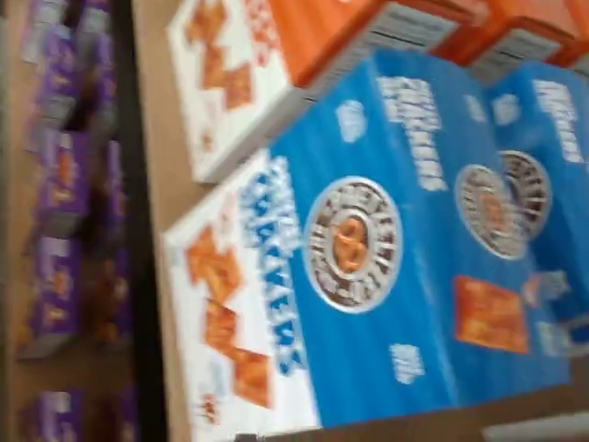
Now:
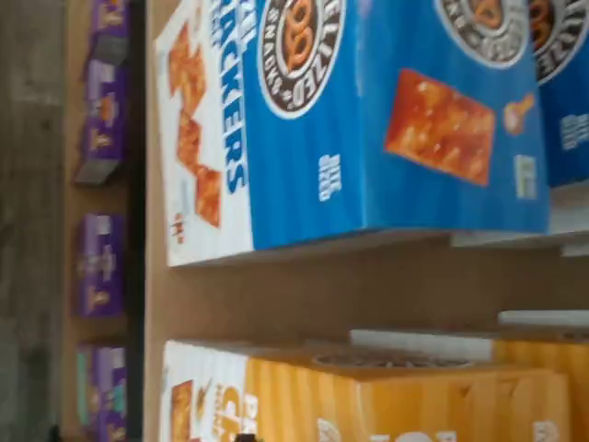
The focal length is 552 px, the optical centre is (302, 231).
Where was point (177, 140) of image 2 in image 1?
[203, 325]
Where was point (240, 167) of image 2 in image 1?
[295, 352]
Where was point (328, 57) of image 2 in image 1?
[386, 267]
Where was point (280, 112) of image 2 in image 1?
[338, 307]
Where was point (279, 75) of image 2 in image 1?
[333, 277]
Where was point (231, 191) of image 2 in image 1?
[284, 374]
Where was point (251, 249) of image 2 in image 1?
[317, 426]
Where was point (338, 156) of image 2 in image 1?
[416, 347]
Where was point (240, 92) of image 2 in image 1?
[288, 288]
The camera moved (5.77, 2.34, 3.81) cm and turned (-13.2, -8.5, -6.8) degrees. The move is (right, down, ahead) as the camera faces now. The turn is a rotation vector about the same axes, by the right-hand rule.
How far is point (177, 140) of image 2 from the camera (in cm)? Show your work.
In image 1: (203, 325)
Lens distortion: small
Without the rotation = (203, 325) rotated by (13.2, 8.5, 6.8) degrees = (284, 189)
Parallax in x = 284 - 177 = 107 px
Pixels from centre = 284 - 302 = -18 px
Depth = (focal length × move right - pixels from centre × move ahead) / parallax = (552 × 5.77 - (-18) × 3.81) / 107 = (3185.04 - (-68.58)) / 107 = 3253.62 / 107 = 30.4 cm
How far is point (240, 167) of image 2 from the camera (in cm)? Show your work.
In image 1: (295, 352)
Lens distortion: small
Without the rotation = (295, 352) rotated by (13.2, 8.5, 6.8) degrees = (370, 227)
Parallax in x = 370 - 240 = 130 px
Pixels from centre = 370 - 302 = 68 px
Depth = (focal length × move right - pixels from centre × move ahead) / parallax = (552 × 5.77 - 68 × 3.81) / 130 = (3185.04 - 259.08) / 130 = 2925.96 / 130 = 22.5 cm
